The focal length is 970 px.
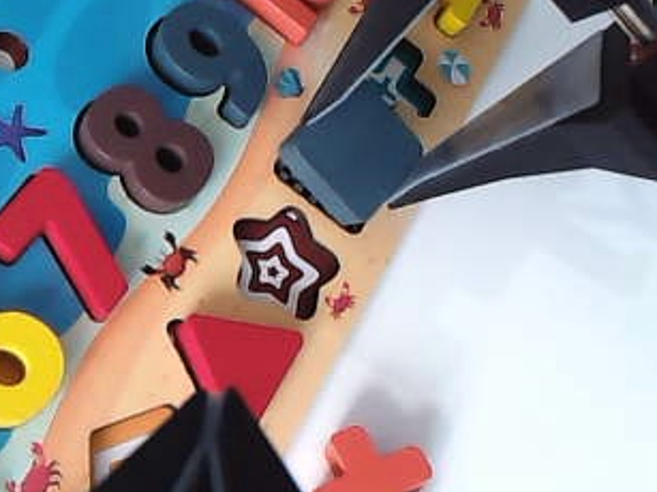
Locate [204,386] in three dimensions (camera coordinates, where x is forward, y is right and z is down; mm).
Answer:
(279, -36, 41)

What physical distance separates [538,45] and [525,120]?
0.174 meters

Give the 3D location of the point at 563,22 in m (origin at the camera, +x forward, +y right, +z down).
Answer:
(0.415, 0.097, -0.093)

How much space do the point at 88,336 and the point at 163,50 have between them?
0.096 meters

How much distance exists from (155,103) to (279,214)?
53 millimetres

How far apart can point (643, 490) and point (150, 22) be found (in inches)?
8.56

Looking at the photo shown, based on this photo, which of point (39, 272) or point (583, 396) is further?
point (583, 396)

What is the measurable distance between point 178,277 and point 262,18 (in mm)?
101

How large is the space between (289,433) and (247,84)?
0.375 feet

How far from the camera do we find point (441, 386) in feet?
1.039

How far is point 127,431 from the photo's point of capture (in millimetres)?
268

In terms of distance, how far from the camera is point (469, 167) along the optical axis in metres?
0.244

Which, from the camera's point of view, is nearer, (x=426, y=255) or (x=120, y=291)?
(x=120, y=291)

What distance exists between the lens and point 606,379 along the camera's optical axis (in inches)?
13.09

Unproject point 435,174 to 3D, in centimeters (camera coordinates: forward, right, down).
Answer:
(24.9, 2.7, -1.8)

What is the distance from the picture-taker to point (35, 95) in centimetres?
28.6

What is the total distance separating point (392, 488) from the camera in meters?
0.283

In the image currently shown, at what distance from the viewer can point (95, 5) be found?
30.7cm

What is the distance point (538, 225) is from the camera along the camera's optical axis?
35.9cm

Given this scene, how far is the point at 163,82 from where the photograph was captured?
0.308 metres

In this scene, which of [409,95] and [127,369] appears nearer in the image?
[127,369]
